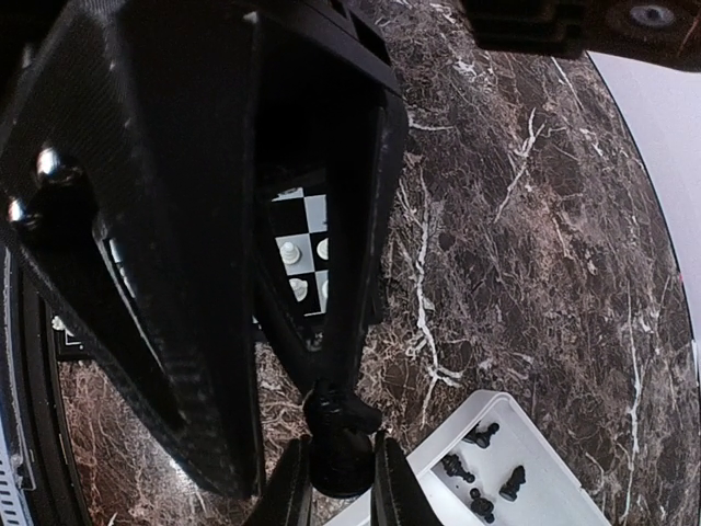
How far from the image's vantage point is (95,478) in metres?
0.244

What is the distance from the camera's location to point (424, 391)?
0.959ft

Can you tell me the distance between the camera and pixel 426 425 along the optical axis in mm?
286

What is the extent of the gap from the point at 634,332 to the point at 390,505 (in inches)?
16.10

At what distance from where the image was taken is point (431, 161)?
0.342m

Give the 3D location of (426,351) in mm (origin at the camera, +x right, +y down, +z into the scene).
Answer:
(72, 72, 300)

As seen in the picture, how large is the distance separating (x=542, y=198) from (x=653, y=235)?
0.608 feet

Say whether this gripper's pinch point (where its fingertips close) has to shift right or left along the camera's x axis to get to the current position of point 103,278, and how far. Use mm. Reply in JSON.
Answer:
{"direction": "left", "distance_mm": 47}

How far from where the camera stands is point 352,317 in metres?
0.090

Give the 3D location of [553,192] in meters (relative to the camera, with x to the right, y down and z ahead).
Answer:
(0.226, -0.076, 0.350)

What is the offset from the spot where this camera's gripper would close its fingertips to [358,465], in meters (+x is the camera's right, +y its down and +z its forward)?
(0.004, -0.005, -0.014)

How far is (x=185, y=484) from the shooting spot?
0.255 m

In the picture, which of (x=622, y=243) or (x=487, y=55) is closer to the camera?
(x=622, y=243)

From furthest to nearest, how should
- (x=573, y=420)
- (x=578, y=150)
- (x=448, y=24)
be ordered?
(x=448, y=24), (x=578, y=150), (x=573, y=420)

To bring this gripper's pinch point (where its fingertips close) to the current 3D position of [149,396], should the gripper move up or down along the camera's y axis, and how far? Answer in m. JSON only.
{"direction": "up", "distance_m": 0.028}

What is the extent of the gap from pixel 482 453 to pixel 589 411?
0.130m

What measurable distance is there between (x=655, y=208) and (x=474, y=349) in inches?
13.17

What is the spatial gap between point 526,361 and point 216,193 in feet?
1.105

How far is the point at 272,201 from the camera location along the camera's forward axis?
0.300m

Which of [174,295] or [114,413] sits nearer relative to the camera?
[174,295]

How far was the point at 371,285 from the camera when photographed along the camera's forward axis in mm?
89

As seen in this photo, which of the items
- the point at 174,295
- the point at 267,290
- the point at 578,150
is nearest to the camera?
the point at 174,295

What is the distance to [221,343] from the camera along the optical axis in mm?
45

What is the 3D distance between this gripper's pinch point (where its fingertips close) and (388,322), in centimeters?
21.3

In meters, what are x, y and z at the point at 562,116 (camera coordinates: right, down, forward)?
(0.271, -0.179, 0.379)

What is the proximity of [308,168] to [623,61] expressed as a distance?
1.898 ft

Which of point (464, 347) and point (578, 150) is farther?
point (578, 150)
